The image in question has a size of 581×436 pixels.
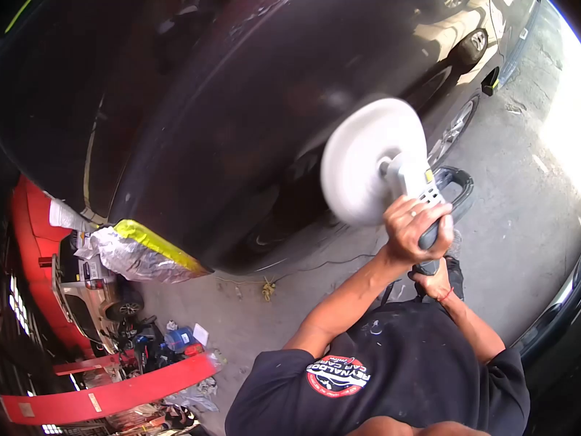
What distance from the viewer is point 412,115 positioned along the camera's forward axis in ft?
1.074

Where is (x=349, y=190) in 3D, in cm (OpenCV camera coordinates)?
(9.6, -4.6, 35.4)

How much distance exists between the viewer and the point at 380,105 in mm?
295

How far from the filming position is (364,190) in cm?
35.7

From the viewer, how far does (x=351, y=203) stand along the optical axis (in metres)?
0.369

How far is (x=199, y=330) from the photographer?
250.4cm

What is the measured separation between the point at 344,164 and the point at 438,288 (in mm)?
324

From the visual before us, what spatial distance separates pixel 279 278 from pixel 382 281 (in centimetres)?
140.4

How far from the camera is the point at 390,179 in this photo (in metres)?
0.319

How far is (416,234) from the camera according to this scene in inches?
9.46

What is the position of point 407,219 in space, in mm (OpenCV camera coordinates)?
(150, 2, 260)

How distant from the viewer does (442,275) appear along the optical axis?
0.381 metres

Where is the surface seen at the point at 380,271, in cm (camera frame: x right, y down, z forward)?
(13.9, 8.1, 31.9)

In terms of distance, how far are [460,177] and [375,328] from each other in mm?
309

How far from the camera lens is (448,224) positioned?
0.230 metres
